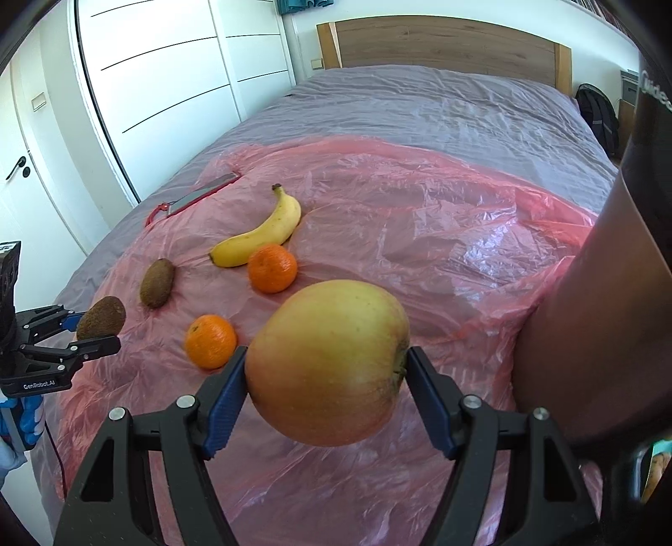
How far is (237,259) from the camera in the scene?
0.26 metres

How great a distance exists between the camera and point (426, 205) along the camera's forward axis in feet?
0.80

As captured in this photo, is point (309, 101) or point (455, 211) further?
point (309, 101)

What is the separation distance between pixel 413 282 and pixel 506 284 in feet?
0.27

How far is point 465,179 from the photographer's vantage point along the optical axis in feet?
0.85

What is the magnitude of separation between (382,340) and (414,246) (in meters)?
0.15

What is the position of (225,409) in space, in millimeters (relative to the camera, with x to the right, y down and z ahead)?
(-35, 44, 77)

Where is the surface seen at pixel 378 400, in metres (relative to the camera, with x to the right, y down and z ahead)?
(0.018, 0.043, 0.085)

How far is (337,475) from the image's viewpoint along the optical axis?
123mm

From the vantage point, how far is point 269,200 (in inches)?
12.74

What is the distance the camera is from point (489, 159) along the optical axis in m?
0.34

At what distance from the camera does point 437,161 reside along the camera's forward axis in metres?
0.31

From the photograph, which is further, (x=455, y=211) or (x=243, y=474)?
(x=455, y=211)

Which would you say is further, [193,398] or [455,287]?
[455,287]

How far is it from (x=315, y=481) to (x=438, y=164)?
366 millimetres

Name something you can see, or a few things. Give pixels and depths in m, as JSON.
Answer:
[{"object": "apple", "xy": [328, 361], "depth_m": 0.082}]

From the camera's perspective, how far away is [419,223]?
0.762 feet

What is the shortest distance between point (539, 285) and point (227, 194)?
0.41 metres
